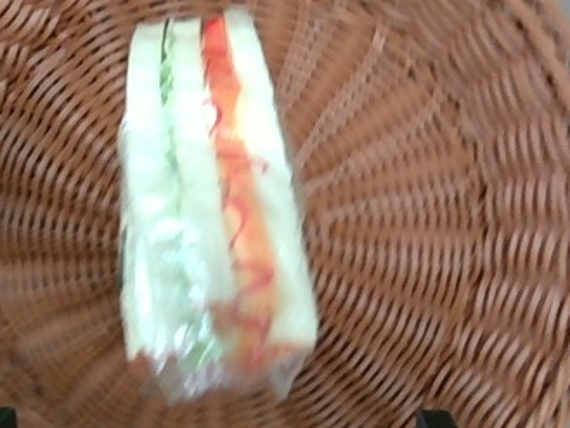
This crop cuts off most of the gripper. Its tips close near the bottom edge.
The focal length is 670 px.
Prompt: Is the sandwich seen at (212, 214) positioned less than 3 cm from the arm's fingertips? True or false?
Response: false

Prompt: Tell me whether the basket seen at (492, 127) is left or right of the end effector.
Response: Easy: right.

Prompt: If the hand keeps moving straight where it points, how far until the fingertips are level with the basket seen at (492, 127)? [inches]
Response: The basket seen at (492, 127) is 4.7 in ahead.

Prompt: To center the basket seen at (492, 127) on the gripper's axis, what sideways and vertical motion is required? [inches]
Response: Go 4.0 in right and 2.5 in up.

